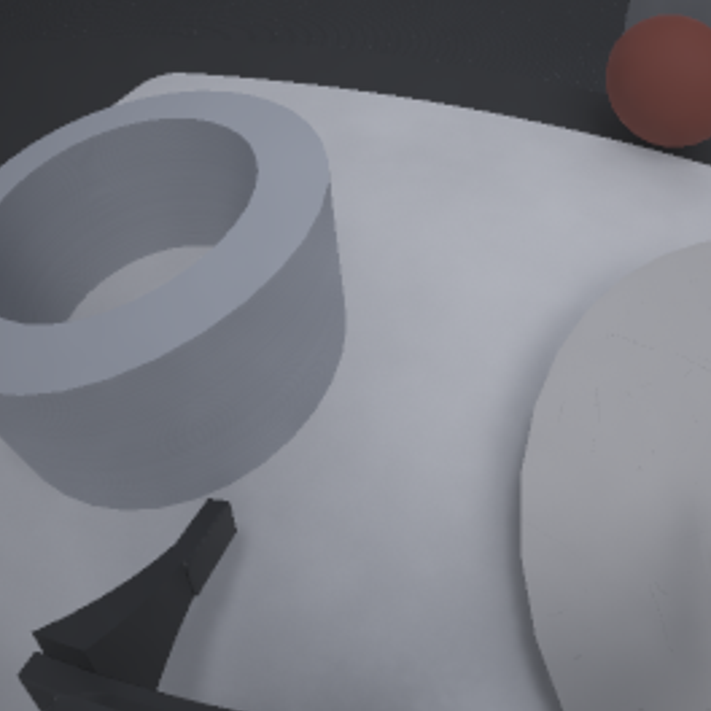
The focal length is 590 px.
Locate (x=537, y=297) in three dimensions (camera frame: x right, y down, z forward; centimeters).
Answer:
(5.2, -1.7, 16.4)

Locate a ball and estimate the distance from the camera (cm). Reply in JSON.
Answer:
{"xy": [671, 82], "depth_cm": 17.4}

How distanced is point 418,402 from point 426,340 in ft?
0.066

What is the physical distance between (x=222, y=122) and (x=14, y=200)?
0.063m

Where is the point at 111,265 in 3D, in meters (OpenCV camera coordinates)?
(-0.082, -0.028, 0.185)

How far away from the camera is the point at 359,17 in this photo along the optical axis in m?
2.091

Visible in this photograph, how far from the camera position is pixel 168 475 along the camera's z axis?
12.4cm

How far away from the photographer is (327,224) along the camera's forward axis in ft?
0.421

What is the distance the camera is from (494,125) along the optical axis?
0.741 feet

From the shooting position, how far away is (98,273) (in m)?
0.182

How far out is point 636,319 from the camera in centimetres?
13.9

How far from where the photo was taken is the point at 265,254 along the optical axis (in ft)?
0.370

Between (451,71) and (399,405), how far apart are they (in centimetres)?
19.7

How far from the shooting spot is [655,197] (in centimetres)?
19.1
